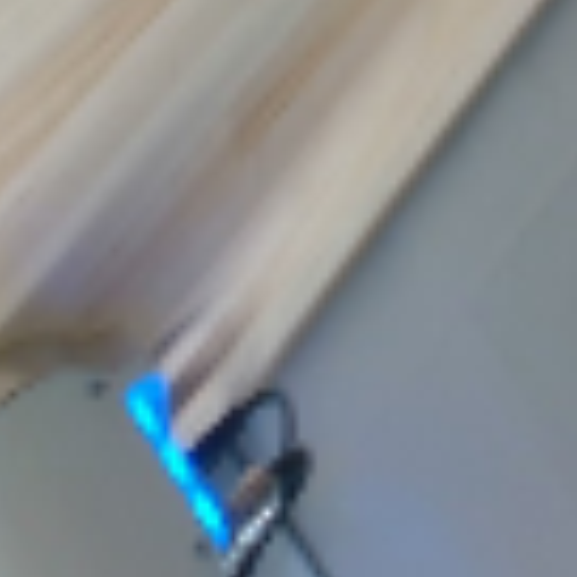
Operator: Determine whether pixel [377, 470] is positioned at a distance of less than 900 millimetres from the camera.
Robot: yes
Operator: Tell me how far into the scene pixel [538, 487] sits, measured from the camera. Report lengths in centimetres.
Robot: Approximately 66.1 centimetres.
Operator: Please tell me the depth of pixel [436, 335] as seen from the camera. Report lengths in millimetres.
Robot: Its depth is about 683 millimetres.
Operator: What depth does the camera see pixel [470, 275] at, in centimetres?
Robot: 68.6 centimetres or so.
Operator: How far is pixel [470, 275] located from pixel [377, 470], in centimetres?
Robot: I get 11.4 centimetres.
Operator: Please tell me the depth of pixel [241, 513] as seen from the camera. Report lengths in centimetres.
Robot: Depth: 65.0 centimetres.
